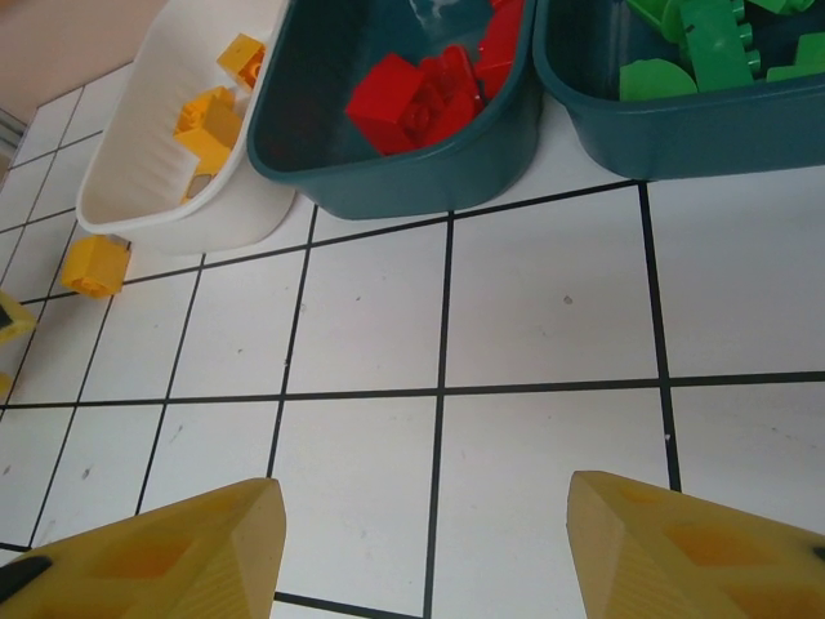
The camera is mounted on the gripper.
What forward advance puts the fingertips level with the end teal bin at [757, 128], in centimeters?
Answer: Still 12.9 centimeters.
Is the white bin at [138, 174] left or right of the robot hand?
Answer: It's left for the white bin at [138, 174].
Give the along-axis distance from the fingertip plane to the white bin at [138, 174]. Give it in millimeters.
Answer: I'd say 337 millimeters.
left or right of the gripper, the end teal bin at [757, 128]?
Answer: For the end teal bin at [757, 128], it's right.
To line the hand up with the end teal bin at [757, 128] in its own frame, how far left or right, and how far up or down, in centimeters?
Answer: Shift 12.4 centimeters to the right and 5.1 centimeters up.
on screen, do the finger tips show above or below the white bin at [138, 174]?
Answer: The finger tips appear below the white bin at [138, 174] in the frame.
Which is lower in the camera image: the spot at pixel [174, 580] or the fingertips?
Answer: The spot at pixel [174, 580] is lower in the camera image.
